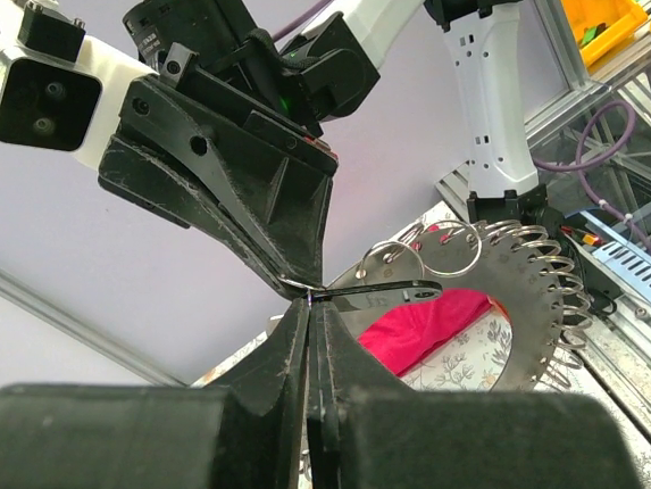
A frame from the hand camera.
Tell me if the spot at pixel (634,36) is nearer to the camera than 130 centimeters. Answer: yes
Say the depth of the spot at pixel (15,291). Answer in cm. Answer: approximately 80.7 centimeters
distance from camera to the spot at pixel (592,338)? Answer in cm. Answer: approximately 48.8 centimeters
Distance of the spot at pixel (499,1) from the lens? Answer in cm. Answer: approximately 44.0 centimeters
